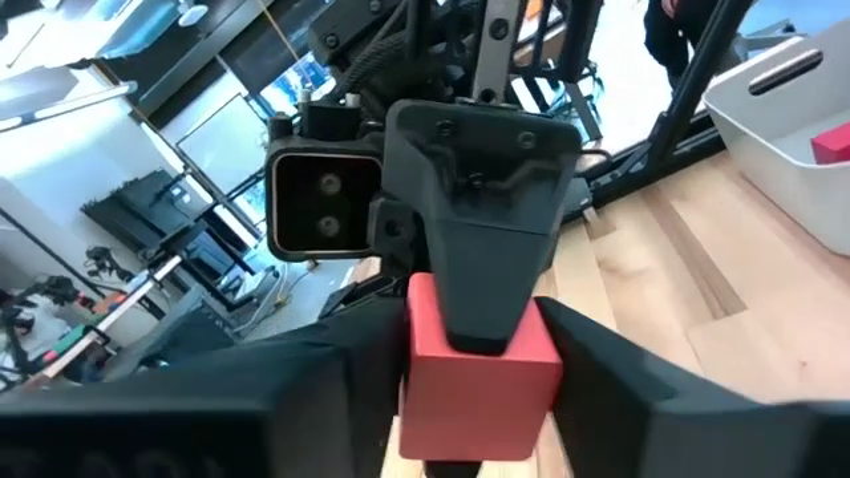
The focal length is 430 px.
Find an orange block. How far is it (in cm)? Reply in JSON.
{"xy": [480, 397], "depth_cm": 8.8}
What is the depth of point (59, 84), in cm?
406.5
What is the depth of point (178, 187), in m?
4.35
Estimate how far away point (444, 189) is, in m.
0.12
